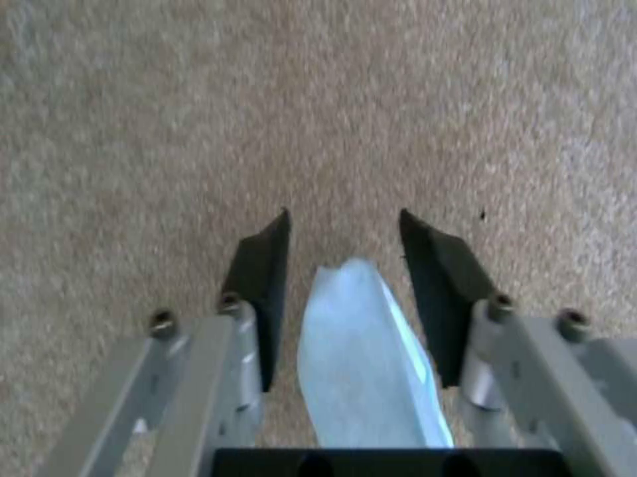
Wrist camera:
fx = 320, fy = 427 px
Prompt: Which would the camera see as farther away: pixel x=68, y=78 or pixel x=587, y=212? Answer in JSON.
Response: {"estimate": "pixel x=587, y=212"}

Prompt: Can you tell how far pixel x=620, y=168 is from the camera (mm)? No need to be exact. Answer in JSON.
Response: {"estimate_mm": 178}

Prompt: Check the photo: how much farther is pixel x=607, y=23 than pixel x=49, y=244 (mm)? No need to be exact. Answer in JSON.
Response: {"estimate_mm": 39}

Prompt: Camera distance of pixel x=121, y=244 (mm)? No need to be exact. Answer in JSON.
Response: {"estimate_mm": 139}

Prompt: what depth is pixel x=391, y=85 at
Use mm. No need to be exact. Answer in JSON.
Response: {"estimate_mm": 156}

